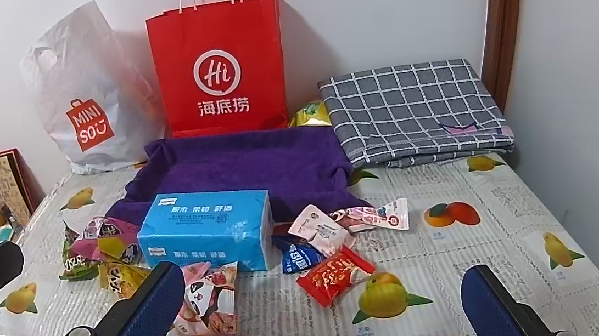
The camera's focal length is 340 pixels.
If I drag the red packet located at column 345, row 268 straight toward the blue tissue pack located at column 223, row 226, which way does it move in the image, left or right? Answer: Left.
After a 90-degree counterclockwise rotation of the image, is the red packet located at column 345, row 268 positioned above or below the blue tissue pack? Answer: Above.
